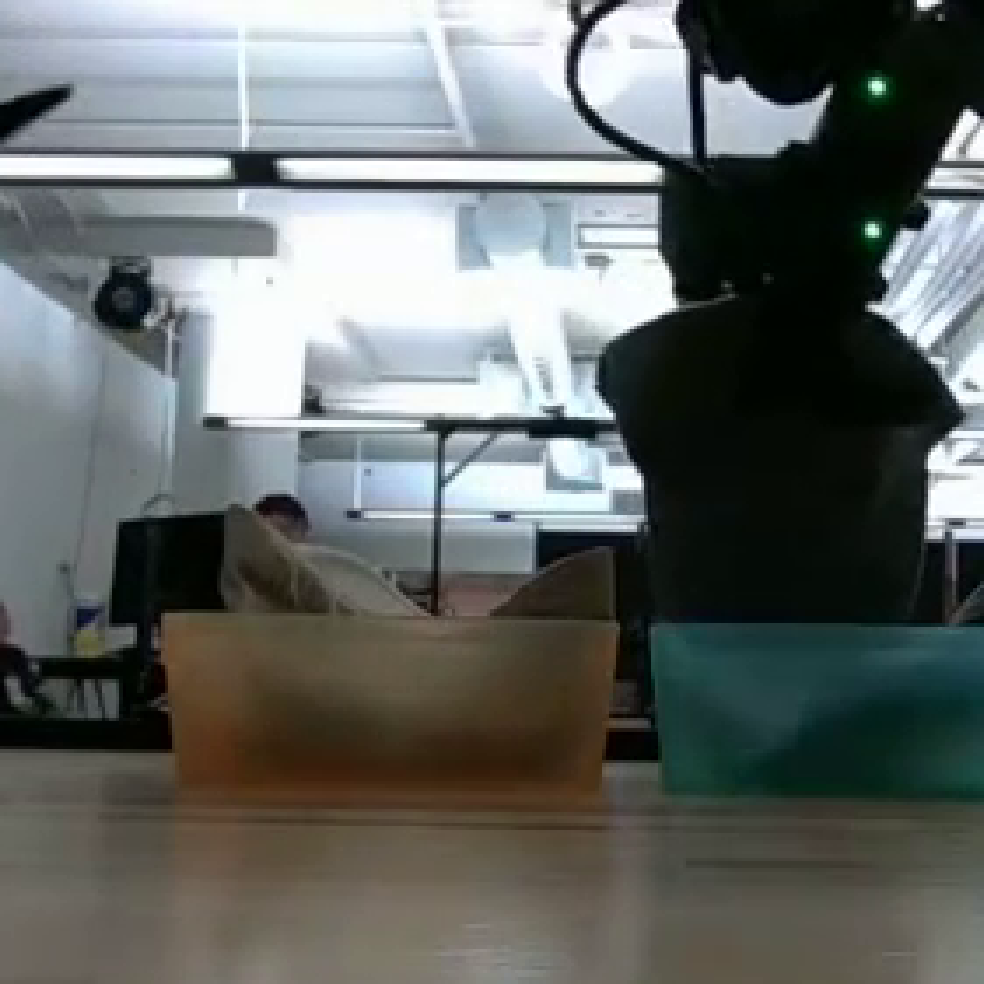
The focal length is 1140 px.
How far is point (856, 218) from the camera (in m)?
0.510
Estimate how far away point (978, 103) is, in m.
0.459
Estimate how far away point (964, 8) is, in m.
0.485
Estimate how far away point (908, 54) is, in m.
0.463
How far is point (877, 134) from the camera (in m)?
0.483
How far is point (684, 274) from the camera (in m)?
0.516
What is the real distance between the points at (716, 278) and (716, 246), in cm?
1.4
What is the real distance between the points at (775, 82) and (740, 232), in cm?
6.9
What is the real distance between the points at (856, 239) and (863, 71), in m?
0.071
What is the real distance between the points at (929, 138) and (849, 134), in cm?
3.4
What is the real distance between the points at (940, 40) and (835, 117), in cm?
5.1
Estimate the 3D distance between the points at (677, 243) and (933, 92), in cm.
12.1
